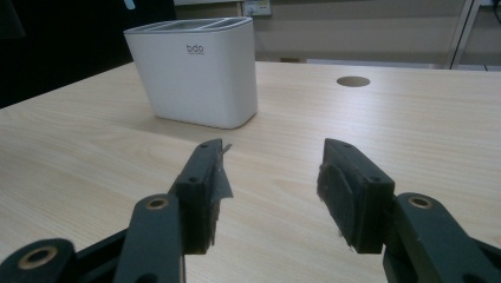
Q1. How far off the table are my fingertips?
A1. The drop is 3.1 inches.

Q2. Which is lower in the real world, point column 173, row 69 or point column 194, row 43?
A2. It's point column 173, row 69.

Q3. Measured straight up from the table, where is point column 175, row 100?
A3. It's 1.3 inches up.

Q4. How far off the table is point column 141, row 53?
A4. It's 3.5 inches up.

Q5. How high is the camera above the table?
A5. It's 5.8 inches up.

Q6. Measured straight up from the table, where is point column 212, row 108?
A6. Its height is 1.1 inches.

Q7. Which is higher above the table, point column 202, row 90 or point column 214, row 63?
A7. Point column 214, row 63 is higher.

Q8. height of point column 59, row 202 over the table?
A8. It's 0.0 inches up.

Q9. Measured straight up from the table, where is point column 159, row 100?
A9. It's 1.2 inches up.

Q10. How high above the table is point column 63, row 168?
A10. It's 0.0 inches up.

